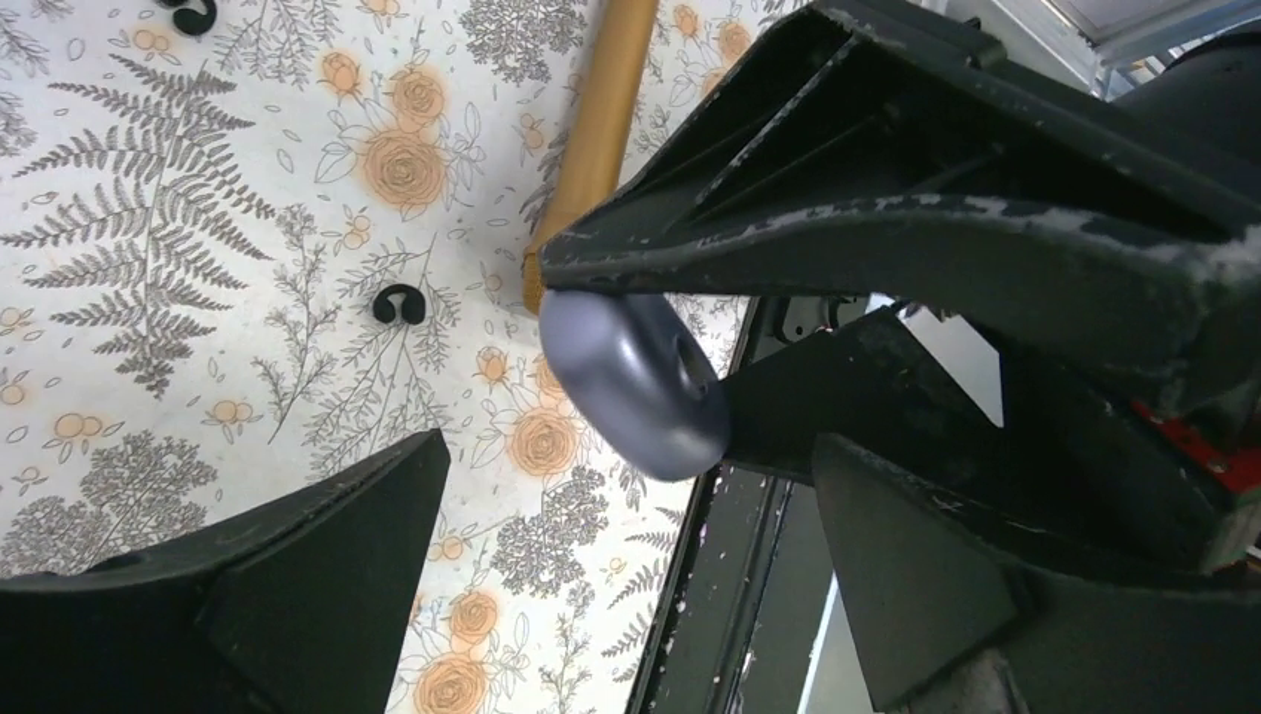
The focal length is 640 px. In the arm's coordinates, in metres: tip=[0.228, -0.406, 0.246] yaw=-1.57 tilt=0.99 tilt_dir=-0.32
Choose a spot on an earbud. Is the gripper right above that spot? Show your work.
Earbud: pixel (414, 298)
Going straight down, the gripper lands at: (624, 444)
Gap right in the picture ~ -0.022 m
Gap up in the picture ~ 0.062 m
Picture right, in the arm's axes = (cos(yaw), sin(yaw)) = (cos(-1.57), sin(-1.57)) = (0.001, -1.000)
Picture up, in the arm's axes = (-sin(yaw), cos(yaw)) = (1.000, 0.001)
Move = gap right * picture right + gap up * picture up = -0.022 * (0.001, -1.000) + 0.062 * (1.000, 0.001) = (0.062, 0.022) m
New position = tip + move = (0.228, -0.406) + (0.062, 0.022) = (0.290, -0.384) m
Length of the move = sqrt(0.062**2 + 0.022**2) = 0.066 m
Lined up (within 0.02 m)? 0.066 >= 0.02, so no
